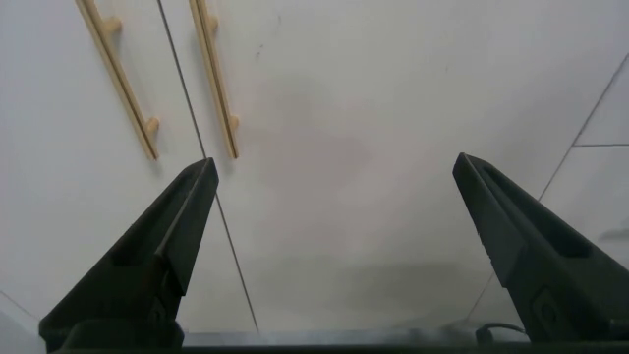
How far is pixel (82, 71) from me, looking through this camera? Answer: Depth: 10.5in.
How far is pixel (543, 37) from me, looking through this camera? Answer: Depth: 10.3in.
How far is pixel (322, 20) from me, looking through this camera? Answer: Depth: 9.7in.
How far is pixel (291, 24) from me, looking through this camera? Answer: Depth: 9.8in.
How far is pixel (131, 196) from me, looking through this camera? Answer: Depth: 14.4in.
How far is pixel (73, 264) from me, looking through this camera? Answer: Depth: 17.7in.
